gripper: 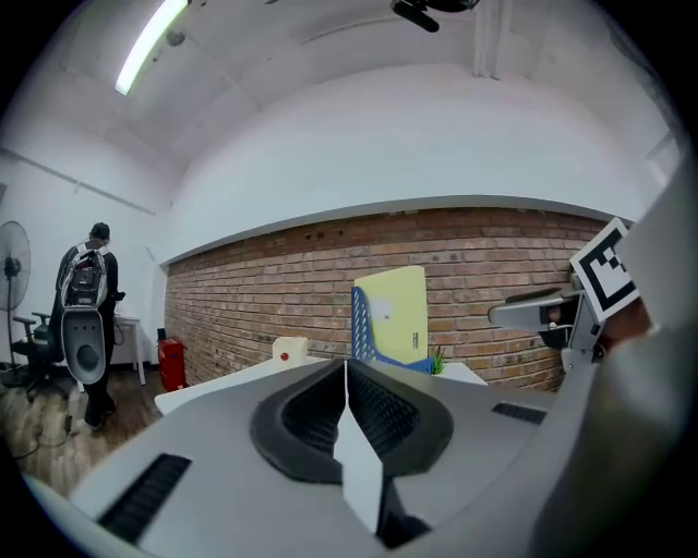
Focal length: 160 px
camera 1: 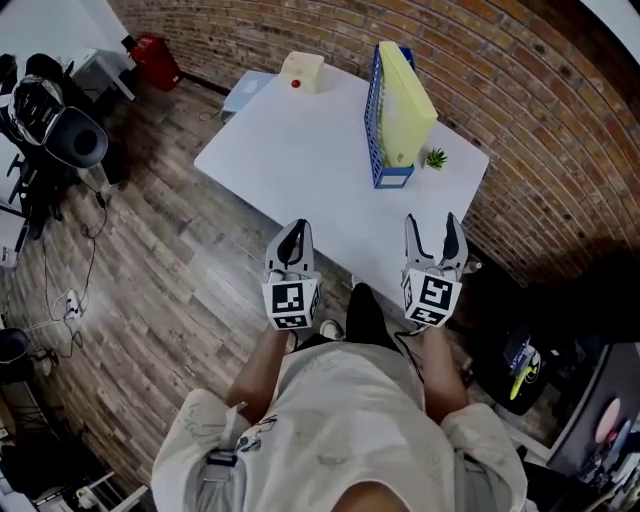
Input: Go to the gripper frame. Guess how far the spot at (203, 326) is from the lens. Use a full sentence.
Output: From where the picture was taken, the spot at (203, 326) is about 1102 millimetres away.
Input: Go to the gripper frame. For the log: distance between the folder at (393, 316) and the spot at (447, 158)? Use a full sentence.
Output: The distance of the folder at (393, 316) from the spot at (447, 158) is about 777 millimetres.
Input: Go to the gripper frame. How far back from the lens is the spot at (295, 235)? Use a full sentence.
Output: The spot at (295, 235) lies at roughly 923 millimetres from the camera.
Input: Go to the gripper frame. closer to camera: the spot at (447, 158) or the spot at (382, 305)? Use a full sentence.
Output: Of the spot at (447, 158) and the spot at (382, 305), nearest the camera position is the spot at (382, 305).
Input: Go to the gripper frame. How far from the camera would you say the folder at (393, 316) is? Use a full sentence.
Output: The distance from the camera to the folder at (393, 316) comes out to 393 millimetres.
